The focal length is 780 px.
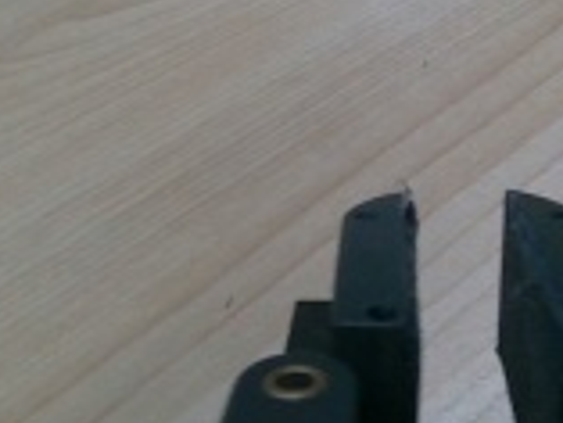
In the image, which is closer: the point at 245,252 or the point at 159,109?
the point at 245,252

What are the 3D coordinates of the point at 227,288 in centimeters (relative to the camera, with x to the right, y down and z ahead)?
(-1.2, 1.8, 18.4)

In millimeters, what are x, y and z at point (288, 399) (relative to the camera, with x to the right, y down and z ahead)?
(1, 17, 69)

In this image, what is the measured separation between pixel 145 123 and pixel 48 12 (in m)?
0.059

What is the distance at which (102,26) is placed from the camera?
0.238 metres

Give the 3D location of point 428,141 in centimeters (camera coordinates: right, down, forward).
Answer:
(3.7, -1.7, 19.2)

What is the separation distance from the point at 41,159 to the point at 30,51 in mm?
41

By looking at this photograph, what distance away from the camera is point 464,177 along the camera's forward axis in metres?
0.184

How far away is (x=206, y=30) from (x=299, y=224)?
0.072m

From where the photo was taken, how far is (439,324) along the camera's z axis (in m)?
0.167

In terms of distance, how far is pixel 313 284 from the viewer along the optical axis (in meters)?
0.179

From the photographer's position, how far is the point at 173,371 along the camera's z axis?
17.6cm

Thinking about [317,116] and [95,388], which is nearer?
[95,388]

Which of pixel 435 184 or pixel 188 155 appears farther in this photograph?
pixel 188 155

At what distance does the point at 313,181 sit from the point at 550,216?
0.338ft

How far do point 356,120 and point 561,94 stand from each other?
0.052 m

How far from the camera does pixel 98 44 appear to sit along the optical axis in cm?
23.4

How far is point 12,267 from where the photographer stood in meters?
0.201

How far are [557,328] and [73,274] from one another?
0.143m

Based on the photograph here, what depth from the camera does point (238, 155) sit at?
7.97 inches

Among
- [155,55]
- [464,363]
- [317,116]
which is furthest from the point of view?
[155,55]

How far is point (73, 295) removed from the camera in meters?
0.192

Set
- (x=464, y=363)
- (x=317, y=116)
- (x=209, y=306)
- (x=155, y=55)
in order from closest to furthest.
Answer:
(x=464, y=363)
(x=209, y=306)
(x=317, y=116)
(x=155, y=55)
